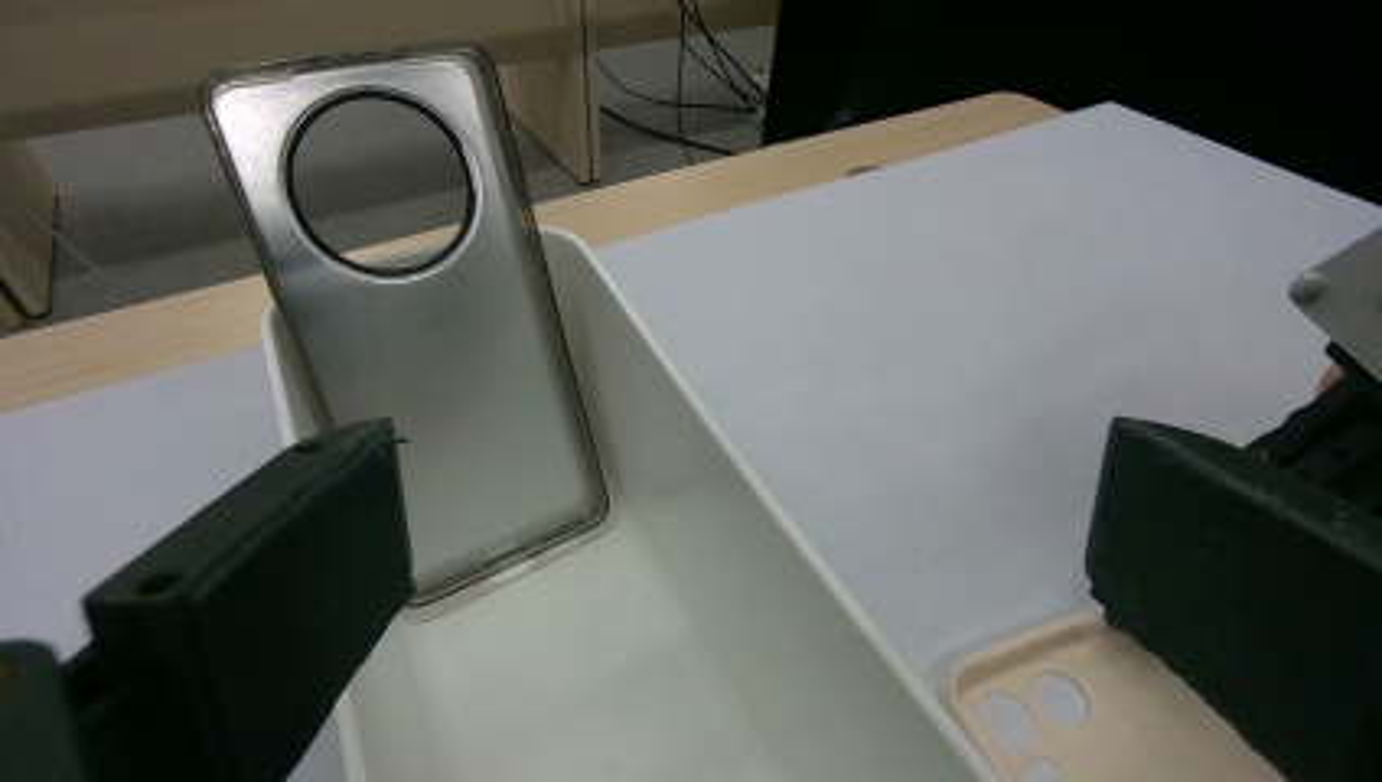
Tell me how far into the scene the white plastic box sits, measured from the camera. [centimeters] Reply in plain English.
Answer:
The white plastic box is at a depth of 22.6 centimetres.
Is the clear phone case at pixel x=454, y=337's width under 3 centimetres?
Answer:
no
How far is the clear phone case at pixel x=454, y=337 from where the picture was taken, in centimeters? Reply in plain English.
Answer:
The depth of the clear phone case at pixel x=454, y=337 is 22.2 centimetres.
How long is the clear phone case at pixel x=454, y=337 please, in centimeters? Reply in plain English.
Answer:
The object referred to as the clear phone case at pixel x=454, y=337 is roughly 16.4 centimetres long.
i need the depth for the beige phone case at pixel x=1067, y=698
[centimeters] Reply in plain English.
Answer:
The scene depth at the beige phone case at pixel x=1067, y=698 is 21.9 centimetres.
